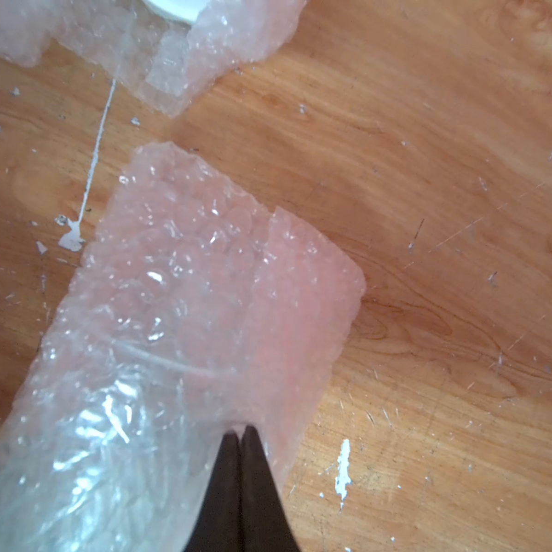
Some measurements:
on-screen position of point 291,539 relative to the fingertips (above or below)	below
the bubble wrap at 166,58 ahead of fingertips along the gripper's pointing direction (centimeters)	10.8
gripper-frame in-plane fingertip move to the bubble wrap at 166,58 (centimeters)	left: 3.7, up: 10.6
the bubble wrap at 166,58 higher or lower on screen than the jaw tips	higher
